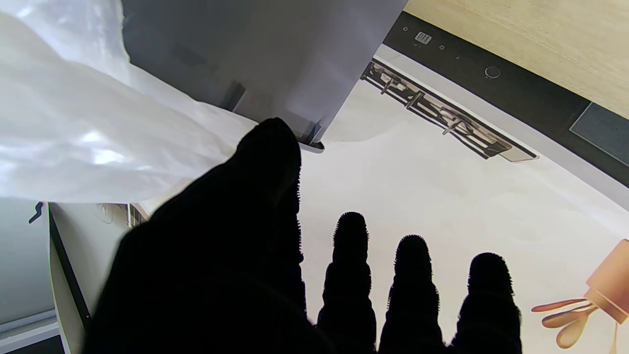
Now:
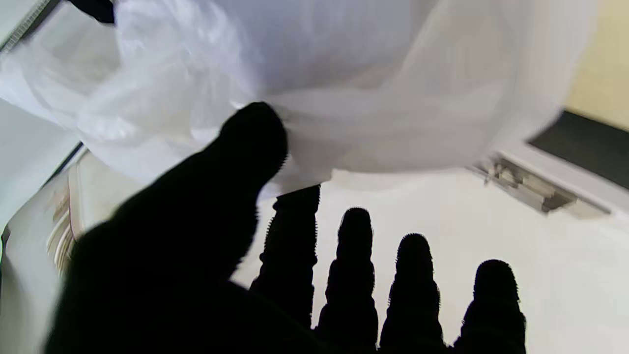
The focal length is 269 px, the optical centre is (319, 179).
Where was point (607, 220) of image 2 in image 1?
[533, 163]
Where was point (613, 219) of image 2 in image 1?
[537, 162]
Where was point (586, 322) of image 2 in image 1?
[498, 239]
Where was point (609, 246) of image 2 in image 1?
[529, 184]
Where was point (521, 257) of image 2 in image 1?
[461, 194]
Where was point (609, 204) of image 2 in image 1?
[537, 150]
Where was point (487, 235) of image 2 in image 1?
[438, 177]
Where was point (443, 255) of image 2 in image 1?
[403, 193]
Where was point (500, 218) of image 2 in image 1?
[450, 162]
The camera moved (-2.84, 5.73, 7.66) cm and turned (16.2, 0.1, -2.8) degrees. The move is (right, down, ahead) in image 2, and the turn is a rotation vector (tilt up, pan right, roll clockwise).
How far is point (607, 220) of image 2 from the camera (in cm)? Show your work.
In image 1: (533, 163)
Lens distortion: too large to triangulate
Depth by eye ≈ 32.6 cm
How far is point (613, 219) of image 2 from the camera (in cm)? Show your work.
In image 1: (537, 162)
Lens distortion: too large to triangulate
Depth by eye ≈ 32.5 cm
